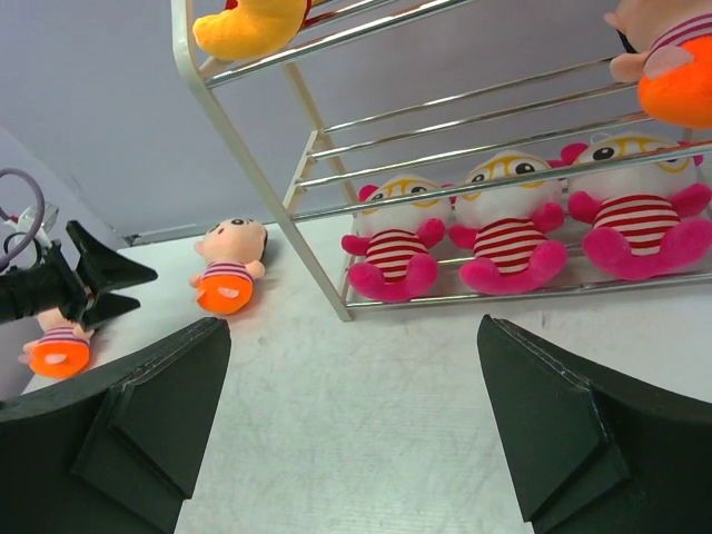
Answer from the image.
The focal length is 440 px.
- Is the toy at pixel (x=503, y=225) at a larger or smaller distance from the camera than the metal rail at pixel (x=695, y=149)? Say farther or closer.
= farther
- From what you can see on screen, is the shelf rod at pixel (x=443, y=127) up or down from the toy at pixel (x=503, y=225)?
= up
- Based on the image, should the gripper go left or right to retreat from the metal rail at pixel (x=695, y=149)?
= left
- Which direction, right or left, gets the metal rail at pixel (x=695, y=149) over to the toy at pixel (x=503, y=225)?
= left
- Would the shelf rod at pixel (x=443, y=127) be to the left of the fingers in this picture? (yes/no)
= no
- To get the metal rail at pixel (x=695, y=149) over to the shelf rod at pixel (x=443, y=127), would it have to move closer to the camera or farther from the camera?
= farther
